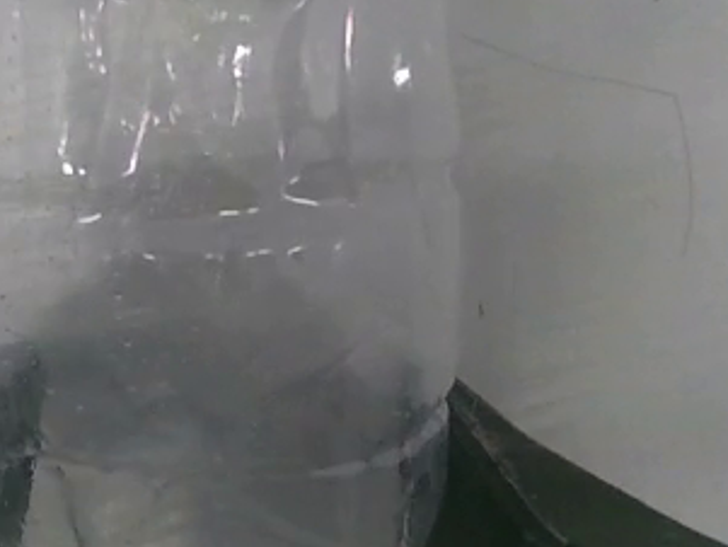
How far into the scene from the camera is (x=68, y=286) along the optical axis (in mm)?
100

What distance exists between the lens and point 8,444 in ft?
0.341

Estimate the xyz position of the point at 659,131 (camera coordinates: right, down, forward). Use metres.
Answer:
(0.043, -0.021, 0.145)

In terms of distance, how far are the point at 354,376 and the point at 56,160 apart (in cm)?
4.0

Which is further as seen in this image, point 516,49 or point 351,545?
point 516,49

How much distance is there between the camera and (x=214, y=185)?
101mm

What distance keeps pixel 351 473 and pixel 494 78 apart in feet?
0.212

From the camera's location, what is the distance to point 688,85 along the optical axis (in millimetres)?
143

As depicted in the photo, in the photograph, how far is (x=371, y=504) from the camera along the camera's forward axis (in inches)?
4.29

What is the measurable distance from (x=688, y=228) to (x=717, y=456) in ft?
0.121

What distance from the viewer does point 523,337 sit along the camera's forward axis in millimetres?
151

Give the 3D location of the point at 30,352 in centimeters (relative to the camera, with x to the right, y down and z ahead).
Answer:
(-3.6, 0.9, 10.1)

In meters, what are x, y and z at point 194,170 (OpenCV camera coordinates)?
(-0.018, -0.011, 0.100)

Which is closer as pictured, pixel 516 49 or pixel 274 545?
pixel 274 545

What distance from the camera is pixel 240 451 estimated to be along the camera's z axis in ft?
0.340

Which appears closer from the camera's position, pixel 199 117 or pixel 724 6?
pixel 199 117

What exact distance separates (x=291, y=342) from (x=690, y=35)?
7.8cm

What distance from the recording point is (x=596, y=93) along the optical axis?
0.469 feet

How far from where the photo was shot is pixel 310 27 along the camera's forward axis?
105 mm
